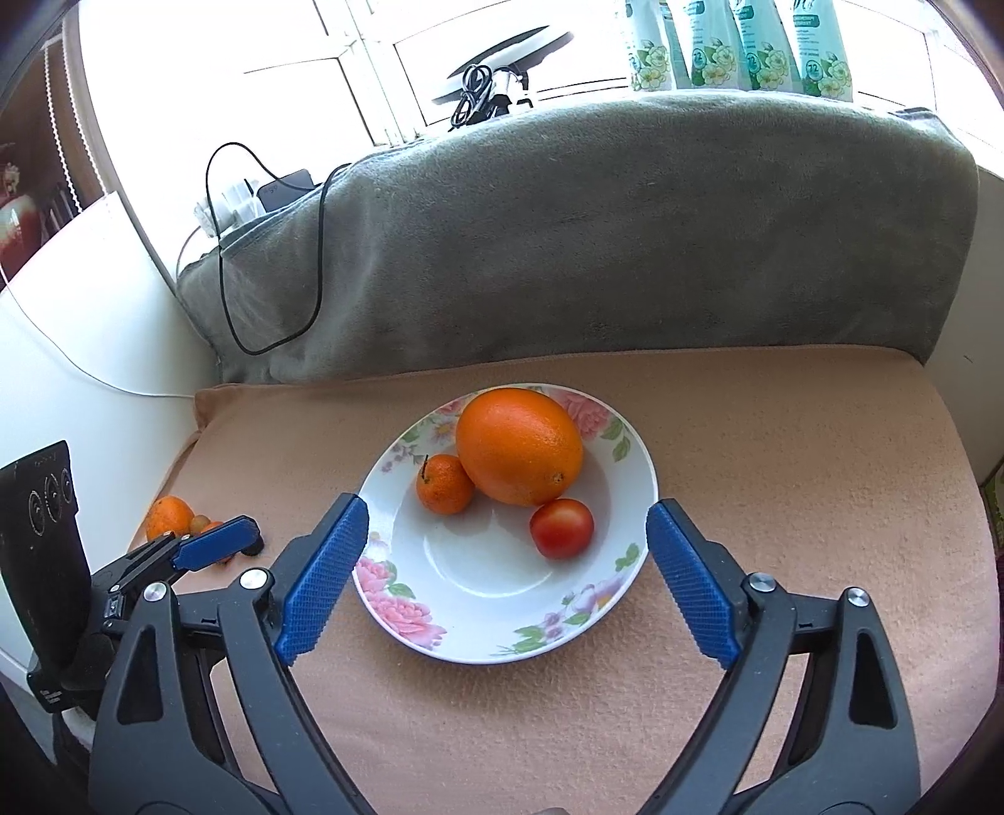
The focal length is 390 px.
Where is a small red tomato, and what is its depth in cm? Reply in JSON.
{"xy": [563, 525], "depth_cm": 18.5}
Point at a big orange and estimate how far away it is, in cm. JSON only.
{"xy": [518, 439], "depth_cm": 19.1}
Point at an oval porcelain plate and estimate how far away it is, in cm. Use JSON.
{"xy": [465, 587], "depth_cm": 19.8}
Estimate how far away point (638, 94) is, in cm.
16.3
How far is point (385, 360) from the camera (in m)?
0.33
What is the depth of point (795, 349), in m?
0.23
